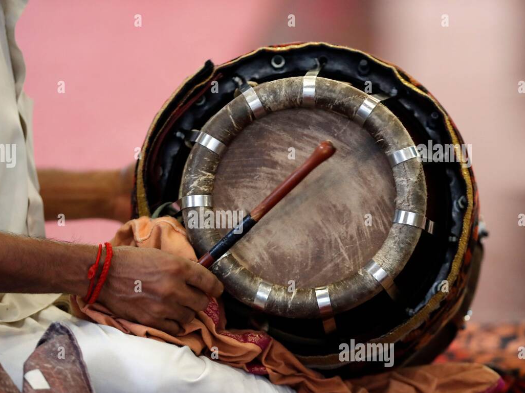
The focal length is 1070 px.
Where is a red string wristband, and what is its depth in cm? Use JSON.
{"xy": [102, 274], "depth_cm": 121.7}
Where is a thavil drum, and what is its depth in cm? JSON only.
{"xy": [338, 215], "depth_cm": 129.8}
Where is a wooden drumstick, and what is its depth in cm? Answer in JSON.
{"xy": [268, 203], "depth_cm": 126.1}
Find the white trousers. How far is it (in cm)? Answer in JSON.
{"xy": [146, 383], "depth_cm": 119.3}
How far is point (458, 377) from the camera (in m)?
1.44
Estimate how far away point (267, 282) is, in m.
1.29
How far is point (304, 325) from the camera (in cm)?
132.3
